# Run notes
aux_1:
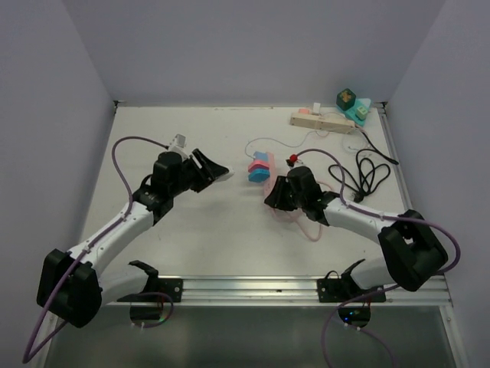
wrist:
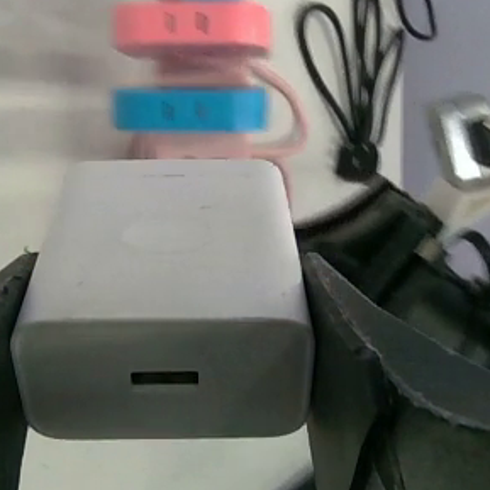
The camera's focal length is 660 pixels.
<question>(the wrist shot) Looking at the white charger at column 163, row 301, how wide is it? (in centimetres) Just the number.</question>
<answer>4.9</answer>
